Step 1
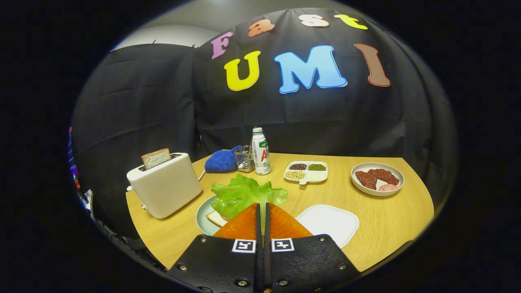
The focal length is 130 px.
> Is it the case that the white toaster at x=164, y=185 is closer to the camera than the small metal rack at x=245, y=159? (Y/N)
Y
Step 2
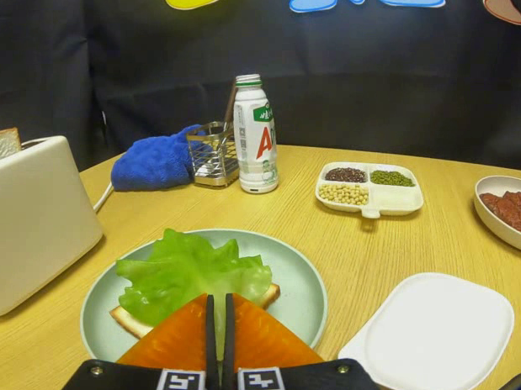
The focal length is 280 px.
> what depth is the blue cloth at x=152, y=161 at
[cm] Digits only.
46.3
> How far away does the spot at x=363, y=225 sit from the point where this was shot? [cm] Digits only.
32.6
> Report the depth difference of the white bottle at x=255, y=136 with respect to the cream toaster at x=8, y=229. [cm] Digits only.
20.7
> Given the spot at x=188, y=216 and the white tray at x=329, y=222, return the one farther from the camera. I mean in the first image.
spot at x=188, y=216
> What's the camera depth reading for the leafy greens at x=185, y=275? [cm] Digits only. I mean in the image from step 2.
16.4
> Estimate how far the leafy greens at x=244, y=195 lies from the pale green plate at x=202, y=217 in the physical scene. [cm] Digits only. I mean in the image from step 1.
20.1
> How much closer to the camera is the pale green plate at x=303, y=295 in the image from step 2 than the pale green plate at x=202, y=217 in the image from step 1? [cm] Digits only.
4.6
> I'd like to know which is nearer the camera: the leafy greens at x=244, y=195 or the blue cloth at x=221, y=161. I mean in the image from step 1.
leafy greens
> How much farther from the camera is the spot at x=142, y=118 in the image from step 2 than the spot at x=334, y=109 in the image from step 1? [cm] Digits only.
34.8
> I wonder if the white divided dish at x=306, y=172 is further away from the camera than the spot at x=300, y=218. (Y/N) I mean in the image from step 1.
Y
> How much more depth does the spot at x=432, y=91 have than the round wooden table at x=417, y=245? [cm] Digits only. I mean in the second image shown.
17.2
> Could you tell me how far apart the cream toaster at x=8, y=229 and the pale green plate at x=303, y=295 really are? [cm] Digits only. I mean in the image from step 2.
28.8
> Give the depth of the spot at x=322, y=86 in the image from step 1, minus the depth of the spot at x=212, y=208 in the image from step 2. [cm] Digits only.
9.9
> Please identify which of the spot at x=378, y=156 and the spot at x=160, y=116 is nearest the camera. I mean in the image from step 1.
spot at x=378, y=156
